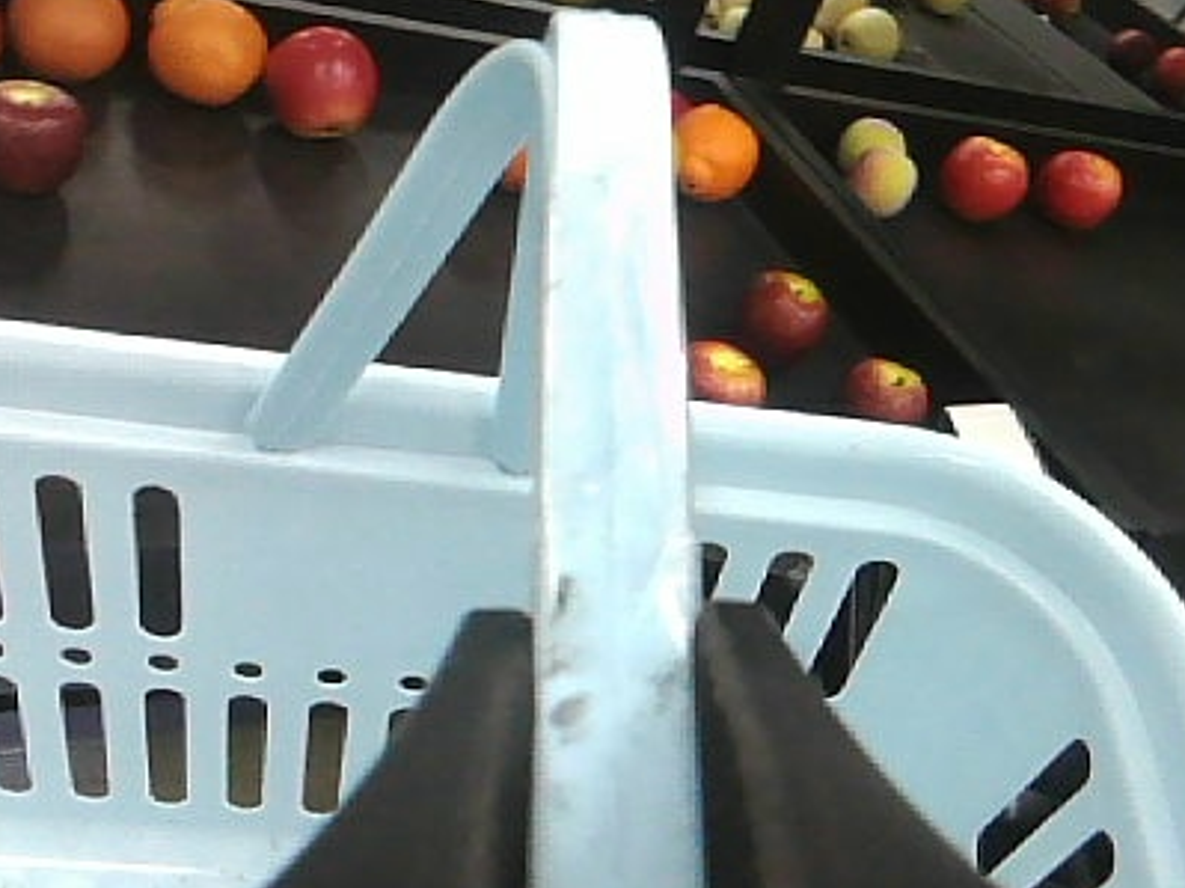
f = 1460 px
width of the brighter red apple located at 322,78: 9.3 centimetres
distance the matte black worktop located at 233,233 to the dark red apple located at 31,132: 15.6 centimetres
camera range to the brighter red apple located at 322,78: 122.1 centimetres
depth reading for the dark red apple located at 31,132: 101.5 centimetres
